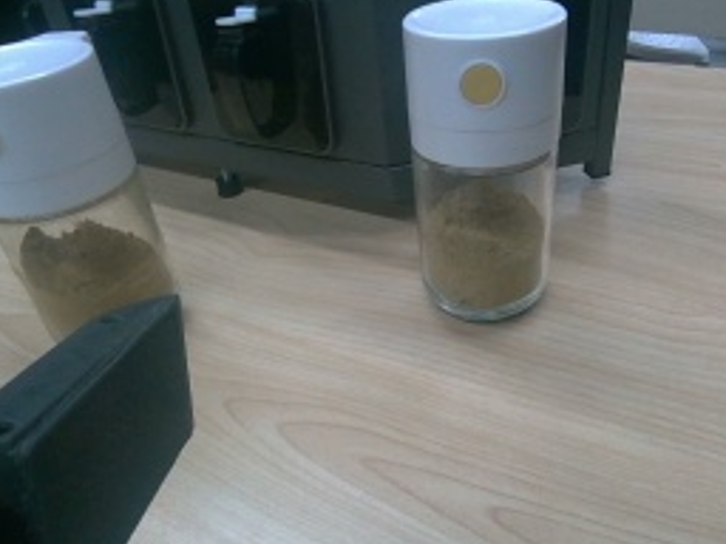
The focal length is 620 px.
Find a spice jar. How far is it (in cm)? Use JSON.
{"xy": [483, 38], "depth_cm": 20.3}
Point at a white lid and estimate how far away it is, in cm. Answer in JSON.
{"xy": [15, 100], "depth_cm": 20.1}
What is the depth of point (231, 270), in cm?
32.4
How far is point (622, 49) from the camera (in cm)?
32.1
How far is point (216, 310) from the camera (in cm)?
29.7
